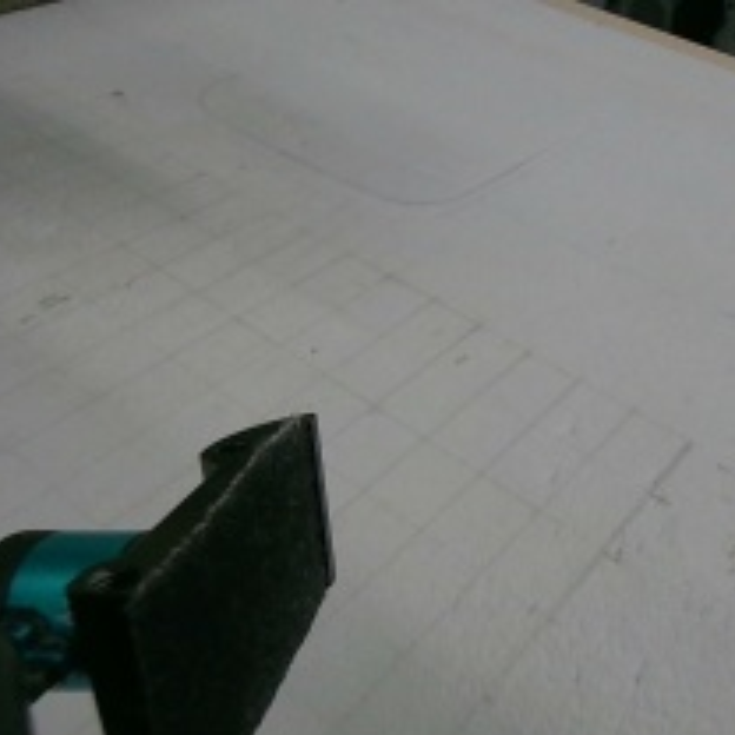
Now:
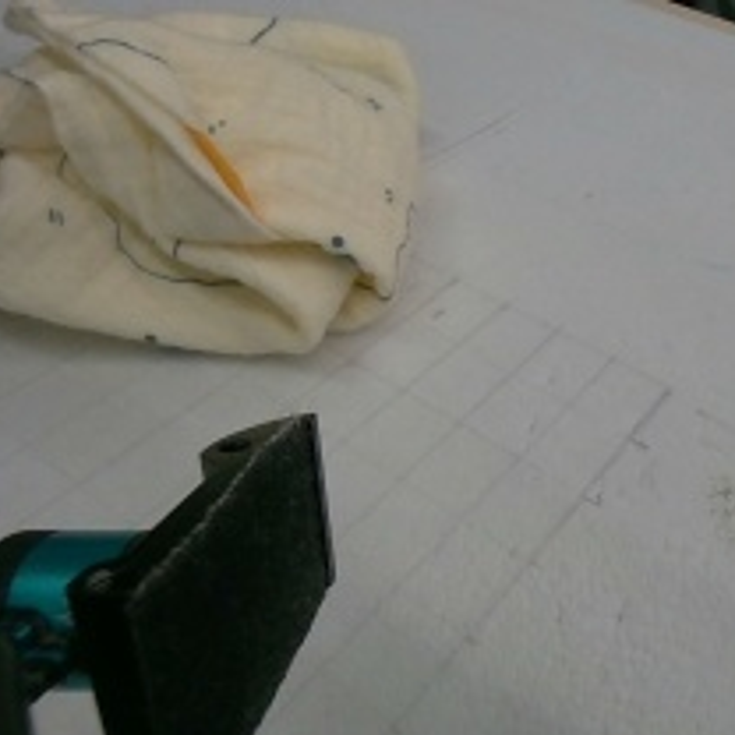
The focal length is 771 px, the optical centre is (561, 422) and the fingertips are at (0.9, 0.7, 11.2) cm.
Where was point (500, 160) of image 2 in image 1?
[524, 204]
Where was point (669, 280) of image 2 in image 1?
[691, 330]
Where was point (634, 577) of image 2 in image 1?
[652, 638]
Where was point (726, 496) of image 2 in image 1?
out of view
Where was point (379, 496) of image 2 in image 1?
[400, 547]
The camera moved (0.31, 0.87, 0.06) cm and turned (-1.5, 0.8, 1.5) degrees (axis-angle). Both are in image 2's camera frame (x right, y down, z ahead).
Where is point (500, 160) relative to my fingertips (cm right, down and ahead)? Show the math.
Same point in image 1: (524, 204)
Lens distortion: small
Without the rotation = (524, 204) rotated by (1.5, -0.8, -1.5) degrees = (507, 183)
Shift in y = 183 - 160 = 23 px
Pixels from centre = 183 - 422 = -239 px
Depth = (focal length · move down - pixels from centre · move ahead) / shift = (771 · 0.87 - (-239) · 0.06) / 23 = (670.77 - (-14.34)) / 23 = 685.11 / 23 = 29.8 cm
Right of the camera = (x - centre x) · depth / focal length = (500 - 561) · 29.8 / 771 = -2.4 cm
Down from the camera = (y - centre y) · depth / focal length = (160 - 422) · 29.8 / 771 = -10.1 cm
Offset = (right, down, depth) - fingertips = (-2.4, -10.1, 29.8) - (0.9, 0.7, 11.2) = (-3.3, -10.8, 18.6) cm
Between the fingers? no
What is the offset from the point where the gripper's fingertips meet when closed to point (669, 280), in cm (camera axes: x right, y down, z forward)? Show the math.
Same point in image 1: (691, 330)
Lens distortion: small
Without the rotation = (691, 330) rotated by (1.5, -0.8, -1.5) degrees = (678, 306)
Shift in y = 306 - 280 = 26 px
Pixels from centre = 306 - 422 = -116 px
Depth = (focal length · move down - pixels from centre · move ahead) / shift = (771 · 0.87 - (-116) · 0.06) / 26 = (670.77 - (-6.96)) / 26 = 677.73 / 26 = 26.1 cm
Right of the camera = (x - centre x) · depth / focal length = (669 - 561) · 26.1 / 771 = 3.7 cm
Down from the camera = (y - centre y) · depth / focal length = (280 - 422) · 26.1 / 771 = -4.8 cm
Offset = (right, down, depth) - fingertips = (3.7, -4.8, 26.1) - (0.9, 0.7, 11.2) = (2.8, -5.5, 14.9) cm
Between the fingers? no
